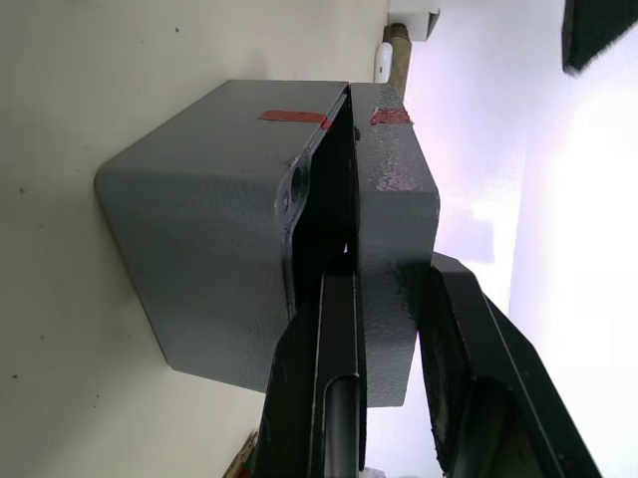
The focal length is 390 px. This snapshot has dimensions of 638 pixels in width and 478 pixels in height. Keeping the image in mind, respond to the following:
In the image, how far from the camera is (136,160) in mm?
77

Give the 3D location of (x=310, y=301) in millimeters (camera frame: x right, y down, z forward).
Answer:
(-2, 13, 76)

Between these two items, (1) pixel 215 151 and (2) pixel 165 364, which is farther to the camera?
(2) pixel 165 364

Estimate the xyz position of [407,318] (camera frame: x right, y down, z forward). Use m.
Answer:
(0.020, 0.018, 0.088)

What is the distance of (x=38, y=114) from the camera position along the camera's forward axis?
63 millimetres

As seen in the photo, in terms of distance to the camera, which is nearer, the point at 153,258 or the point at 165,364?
the point at 153,258

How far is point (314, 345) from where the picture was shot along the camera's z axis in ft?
0.214

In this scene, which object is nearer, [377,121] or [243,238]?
[243,238]

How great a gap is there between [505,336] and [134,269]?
0.077 metres

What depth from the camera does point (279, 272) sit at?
7.9cm

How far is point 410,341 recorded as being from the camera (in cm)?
9.2

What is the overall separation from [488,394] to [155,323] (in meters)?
0.080

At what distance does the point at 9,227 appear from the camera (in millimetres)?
61

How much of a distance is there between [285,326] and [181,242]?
30 millimetres

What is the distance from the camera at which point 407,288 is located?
0.272ft

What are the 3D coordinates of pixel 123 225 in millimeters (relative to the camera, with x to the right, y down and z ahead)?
(-40, -2, 79)

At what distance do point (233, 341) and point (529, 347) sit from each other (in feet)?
0.219

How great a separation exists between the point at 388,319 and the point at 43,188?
0.072m

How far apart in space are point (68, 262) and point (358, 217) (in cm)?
5.6

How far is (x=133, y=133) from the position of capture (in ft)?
0.278

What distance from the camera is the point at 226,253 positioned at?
0.079 meters
